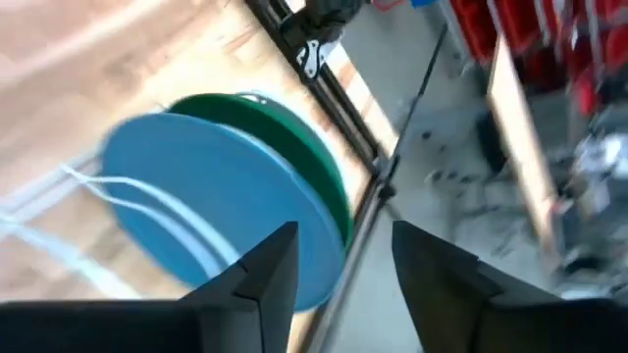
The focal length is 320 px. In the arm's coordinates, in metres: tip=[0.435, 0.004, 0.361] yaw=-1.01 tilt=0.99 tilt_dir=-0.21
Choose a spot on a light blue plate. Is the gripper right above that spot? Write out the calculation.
Light blue plate: pixel (217, 205)
Spot straight below the gripper: (86, 256)
Offset right in the image ≈ 0.054 m
Offset up in the image ≈ 0.041 m
Image right, in the arm's axes = (cos(yaw), sin(yaw)) = (cos(-1.01), sin(-1.01)) = (0.532, -0.847)
Image up, in the arm's axes = (-sin(yaw), cos(yaw)) = (0.847, 0.532)
Move = offset right × image right + offset up × image up = 0.054 × (0.532, -0.847) + 0.041 × (0.847, 0.532) = (0.063, -0.024) m
New position = tip + move = (0.435, 0.004) + (0.063, -0.024) = (0.498, -0.020) m
Length of the move = √(0.063² + (-0.024)²) = 0.067 m
Lined up (within 0.02 m)? 0.067 ≥ 0.02, so no
